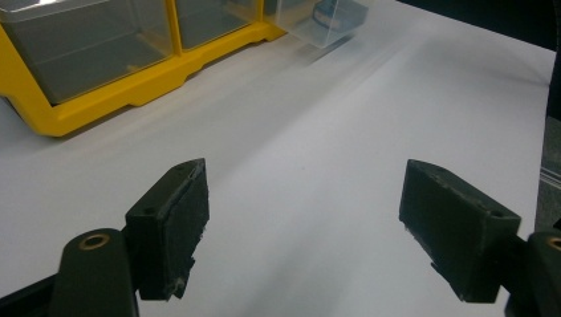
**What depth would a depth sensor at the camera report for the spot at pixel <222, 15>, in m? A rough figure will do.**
Roughly 0.31 metres.

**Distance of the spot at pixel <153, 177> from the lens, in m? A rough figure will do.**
0.22 metres.

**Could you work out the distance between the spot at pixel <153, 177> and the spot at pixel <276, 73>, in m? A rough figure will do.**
It comes to 0.18 metres.

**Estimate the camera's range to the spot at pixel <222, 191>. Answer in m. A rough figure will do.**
That's 0.22 metres.

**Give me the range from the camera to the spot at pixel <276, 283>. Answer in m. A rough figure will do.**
I'd say 0.18 metres.

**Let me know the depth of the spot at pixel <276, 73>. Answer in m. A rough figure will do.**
I'd estimate 0.33 metres.

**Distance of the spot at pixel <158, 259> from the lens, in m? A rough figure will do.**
Estimated at 0.07 metres.

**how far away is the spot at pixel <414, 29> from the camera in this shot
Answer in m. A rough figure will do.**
Close to 0.45 metres.

